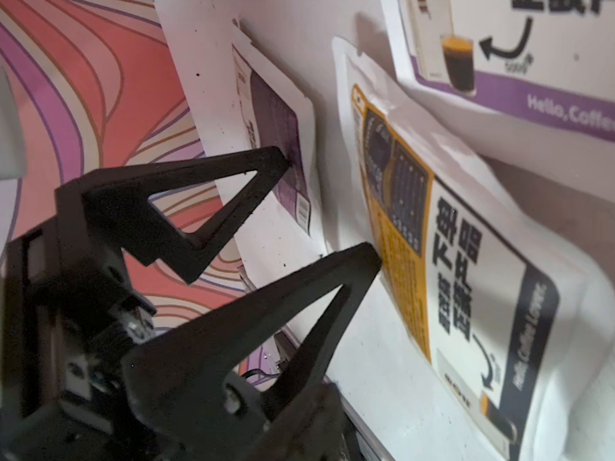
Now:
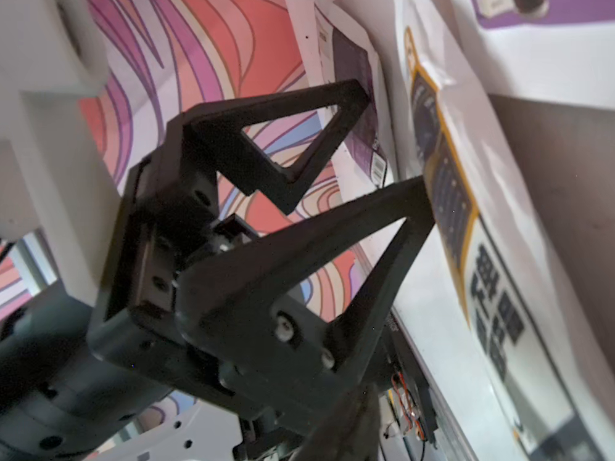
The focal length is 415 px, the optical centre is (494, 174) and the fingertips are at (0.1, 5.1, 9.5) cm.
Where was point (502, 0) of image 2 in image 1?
[440, 75]
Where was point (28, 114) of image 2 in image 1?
out of view
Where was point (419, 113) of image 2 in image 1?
[371, 141]
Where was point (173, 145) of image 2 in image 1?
[72, 218]
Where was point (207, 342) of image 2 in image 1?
[163, 423]
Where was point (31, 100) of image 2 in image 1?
out of view
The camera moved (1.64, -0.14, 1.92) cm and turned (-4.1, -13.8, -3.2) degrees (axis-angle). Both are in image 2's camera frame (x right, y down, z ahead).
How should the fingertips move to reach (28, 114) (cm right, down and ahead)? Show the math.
Match in image 1: out of view, so can't triangulate
Depth ≈ 11.6 cm
Right of the camera = (x - centre x) × depth / focal length = (28 - 494) × 11.6 / 415 = -13.0 cm
Down from the camera = (y - centre y) × depth / focal length = (114 - 174) × 11.6 / 415 = -1.7 cm
Offset = (right, down, depth) - fingertips = (-13.0, -1.7, 11.6) - (0.1, 5.1, 9.5) = (-13.1, -6.8, 2.1) cm
Between the fingers? no
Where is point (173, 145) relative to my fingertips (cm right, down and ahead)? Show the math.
Match in image 1: (72, 218)
Lens distortion: small
Without the rotation = (72, 218) rotated by (4.1, 13.8, 3.2) degrees = (238, 166)
Parallax in x = 238 - 173 = 65 px
Pixels from centre = 238 - 494 = -256 px
Depth = (focal length × move right - pixels from centre × move ahead) / parallax = (415 × 1.64 - (-256) × 1.92) / 65 = (680.6 - (-491.52)) / 65 = 1172.12 / 65 = 18.0 cm
Right of the camera ≈ -14.0 cm
Down from the camera ≈ -1.1 cm
Offset = (right, down, depth) - fingertips = (-14.0, -1.1, 18.0) - (0.1, 5.1, 9.5) = (-14.1, -6.2, 8.5) cm
Between the fingers? no
